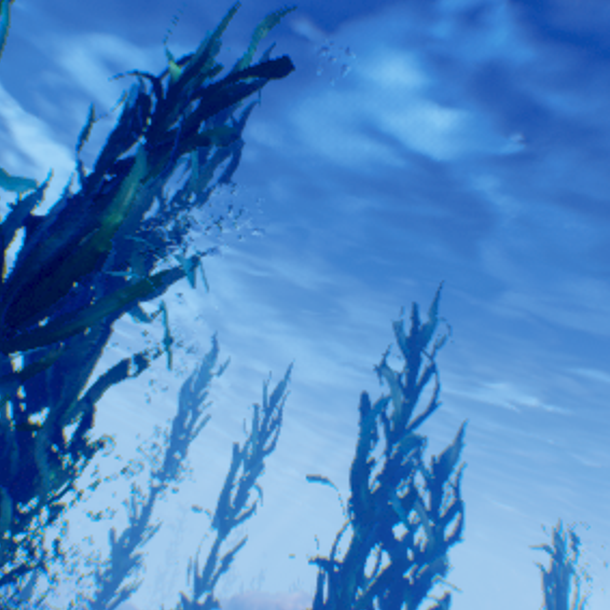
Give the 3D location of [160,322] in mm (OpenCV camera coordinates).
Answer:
(-5752, 537, 27513)

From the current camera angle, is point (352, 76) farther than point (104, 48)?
No

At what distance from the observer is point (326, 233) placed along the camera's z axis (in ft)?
51.2

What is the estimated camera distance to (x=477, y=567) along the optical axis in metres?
55.2

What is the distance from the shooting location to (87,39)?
1204 centimetres

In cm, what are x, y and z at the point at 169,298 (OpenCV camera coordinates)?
(-479, -36, 2429)

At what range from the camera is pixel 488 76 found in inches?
375

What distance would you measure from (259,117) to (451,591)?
54640 mm

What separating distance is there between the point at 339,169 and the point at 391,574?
25.2 ft

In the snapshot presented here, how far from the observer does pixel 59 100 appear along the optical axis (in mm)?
14365

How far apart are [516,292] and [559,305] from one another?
3.02ft

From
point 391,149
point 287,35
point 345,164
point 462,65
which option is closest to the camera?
point 462,65

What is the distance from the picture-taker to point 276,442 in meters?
42.9

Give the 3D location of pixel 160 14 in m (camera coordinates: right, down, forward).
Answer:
(-2.33, -4.72, 10.71)

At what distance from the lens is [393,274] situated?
16.3 metres

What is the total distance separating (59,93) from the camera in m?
14.1

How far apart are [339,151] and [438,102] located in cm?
257

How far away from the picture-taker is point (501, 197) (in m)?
12.0

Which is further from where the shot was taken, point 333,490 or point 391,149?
point 333,490

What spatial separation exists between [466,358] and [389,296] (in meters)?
3.52

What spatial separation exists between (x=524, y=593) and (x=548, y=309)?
46.8 meters

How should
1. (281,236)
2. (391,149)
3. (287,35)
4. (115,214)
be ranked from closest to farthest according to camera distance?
(115,214), (287,35), (391,149), (281,236)

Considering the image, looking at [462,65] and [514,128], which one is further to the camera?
[514,128]
